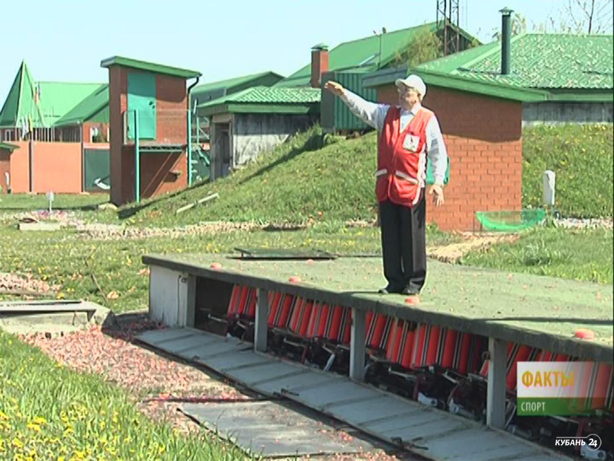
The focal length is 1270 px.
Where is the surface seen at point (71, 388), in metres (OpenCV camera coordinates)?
(-1.49, 0.99, 8.05)

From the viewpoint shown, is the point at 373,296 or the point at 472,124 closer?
the point at 373,296

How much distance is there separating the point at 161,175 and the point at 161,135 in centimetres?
142

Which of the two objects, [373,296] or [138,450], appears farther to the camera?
[373,296]

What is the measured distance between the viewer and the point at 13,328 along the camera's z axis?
41.3ft

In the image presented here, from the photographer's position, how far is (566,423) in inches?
278

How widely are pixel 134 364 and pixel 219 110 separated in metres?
24.9

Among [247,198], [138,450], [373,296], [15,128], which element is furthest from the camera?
[15,128]

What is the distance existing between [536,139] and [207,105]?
39.4 ft

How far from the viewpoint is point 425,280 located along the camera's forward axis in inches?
404

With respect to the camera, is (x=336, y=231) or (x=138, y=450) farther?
(x=336, y=231)

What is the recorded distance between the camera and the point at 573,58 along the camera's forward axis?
48.3ft

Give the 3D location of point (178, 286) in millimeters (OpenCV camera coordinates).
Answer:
(-1291, 564, 12820)

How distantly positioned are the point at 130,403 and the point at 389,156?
2.55 metres

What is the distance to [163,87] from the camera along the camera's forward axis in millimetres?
42094

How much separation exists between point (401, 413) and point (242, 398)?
146 centimetres

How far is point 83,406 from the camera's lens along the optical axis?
7.33 metres

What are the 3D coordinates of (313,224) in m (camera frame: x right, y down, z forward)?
(0.13, -0.12, 25.91)

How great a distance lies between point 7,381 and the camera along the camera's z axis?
8.23 metres

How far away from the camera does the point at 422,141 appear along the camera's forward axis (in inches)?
353

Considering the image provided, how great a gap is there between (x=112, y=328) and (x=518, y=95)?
1278cm

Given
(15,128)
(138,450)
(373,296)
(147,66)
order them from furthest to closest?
(15,128) → (147,66) → (373,296) → (138,450)

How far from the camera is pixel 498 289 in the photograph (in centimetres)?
945
